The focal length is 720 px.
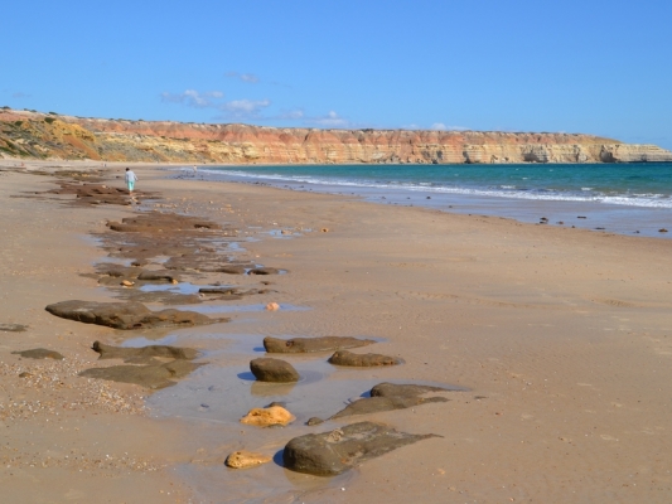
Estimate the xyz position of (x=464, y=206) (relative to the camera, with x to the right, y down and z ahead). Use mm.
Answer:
(4829, -1728, 27160)

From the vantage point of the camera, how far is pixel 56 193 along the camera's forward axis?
24.4 metres

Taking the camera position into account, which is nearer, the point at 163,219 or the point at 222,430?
the point at 222,430

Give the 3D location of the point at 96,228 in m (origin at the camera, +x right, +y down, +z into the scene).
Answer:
(-5.07, -0.49, 15.32)

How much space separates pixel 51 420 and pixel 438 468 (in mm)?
2455

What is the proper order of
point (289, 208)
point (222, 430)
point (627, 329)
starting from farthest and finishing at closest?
point (289, 208) → point (627, 329) → point (222, 430)

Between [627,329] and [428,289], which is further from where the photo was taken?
[428,289]

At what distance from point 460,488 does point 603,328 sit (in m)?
4.13

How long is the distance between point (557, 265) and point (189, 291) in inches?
229

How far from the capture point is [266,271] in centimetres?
1069

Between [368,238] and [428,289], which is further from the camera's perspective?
[368,238]

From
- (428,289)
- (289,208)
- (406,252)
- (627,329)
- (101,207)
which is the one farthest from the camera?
(289,208)

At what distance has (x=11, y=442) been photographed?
13.8 ft

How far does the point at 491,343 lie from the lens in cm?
677

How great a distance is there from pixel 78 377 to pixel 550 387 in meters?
3.60

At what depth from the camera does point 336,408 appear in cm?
511

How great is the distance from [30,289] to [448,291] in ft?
16.7

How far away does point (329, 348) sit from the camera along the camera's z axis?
22.0 feet

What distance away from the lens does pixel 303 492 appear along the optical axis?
3793mm

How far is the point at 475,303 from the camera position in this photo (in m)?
8.71

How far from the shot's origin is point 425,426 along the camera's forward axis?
4.67 metres

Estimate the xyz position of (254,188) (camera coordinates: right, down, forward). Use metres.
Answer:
(-4.26, -3.31, 37.62)

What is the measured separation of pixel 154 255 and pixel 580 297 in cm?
683
